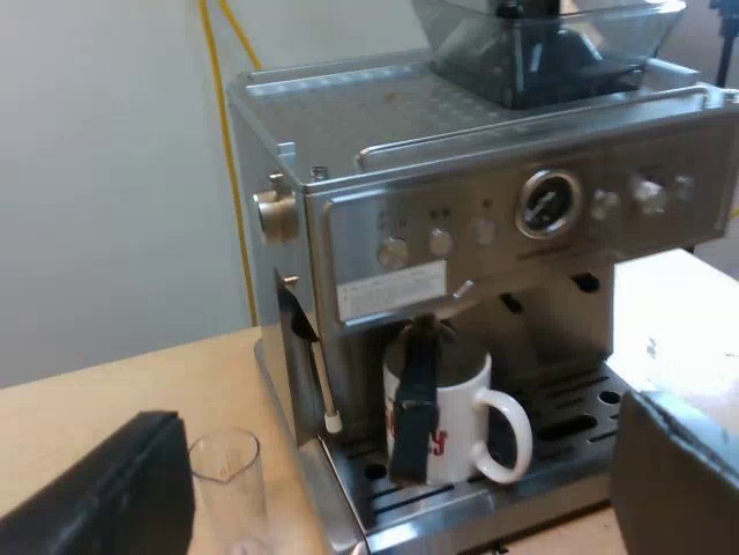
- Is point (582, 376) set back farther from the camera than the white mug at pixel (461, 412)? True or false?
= True.
